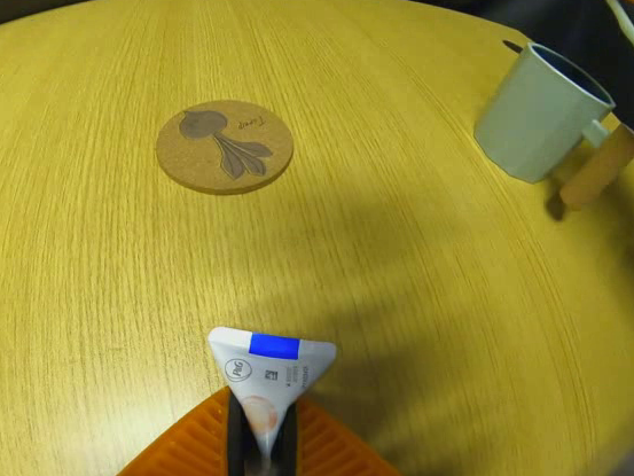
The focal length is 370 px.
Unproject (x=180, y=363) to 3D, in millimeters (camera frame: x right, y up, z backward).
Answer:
(-58, -62, -142)

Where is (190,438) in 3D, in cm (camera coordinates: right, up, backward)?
(-3.8, -7.3, -9.6)

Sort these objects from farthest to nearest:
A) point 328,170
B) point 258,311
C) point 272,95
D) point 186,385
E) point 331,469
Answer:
point 272,95 > point 328,170 > point 258,311 > point 186,385 > point 331,469

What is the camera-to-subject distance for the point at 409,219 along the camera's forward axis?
0.680ft

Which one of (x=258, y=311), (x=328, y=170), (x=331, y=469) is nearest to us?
(x=331, y=469)

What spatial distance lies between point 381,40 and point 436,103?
124mm

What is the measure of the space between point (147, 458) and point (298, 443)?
48 millimetres

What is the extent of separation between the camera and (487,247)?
0.209m

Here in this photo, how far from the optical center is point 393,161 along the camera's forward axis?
231mm

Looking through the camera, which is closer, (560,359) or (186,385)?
(186,385)

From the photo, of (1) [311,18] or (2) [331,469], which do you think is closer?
(2) [331,469]

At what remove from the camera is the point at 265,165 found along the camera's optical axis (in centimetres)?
20.3

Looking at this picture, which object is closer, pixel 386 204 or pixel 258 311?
pixel 258 311

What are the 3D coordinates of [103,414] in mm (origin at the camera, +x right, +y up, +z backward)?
(-90, -87, -121)

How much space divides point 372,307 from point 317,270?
0.112 feet

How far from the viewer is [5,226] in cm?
15.3

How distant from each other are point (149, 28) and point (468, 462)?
466 millimetres

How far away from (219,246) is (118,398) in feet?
0.316

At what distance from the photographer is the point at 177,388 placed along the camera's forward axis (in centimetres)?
13.6

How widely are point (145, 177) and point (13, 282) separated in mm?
101

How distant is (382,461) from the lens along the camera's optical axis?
0.302 feet

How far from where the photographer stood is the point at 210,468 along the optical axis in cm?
8.2

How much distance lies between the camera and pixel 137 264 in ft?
0.531
